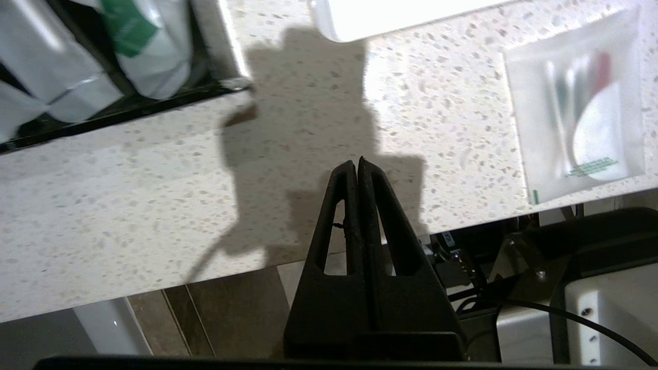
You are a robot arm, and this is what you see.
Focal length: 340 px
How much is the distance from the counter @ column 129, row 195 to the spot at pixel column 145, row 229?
25 millimetres.
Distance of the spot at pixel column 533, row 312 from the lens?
318 millimetres.
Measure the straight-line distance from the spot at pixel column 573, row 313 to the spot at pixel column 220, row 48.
382 millimetres.
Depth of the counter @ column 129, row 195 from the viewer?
220 millimetres.
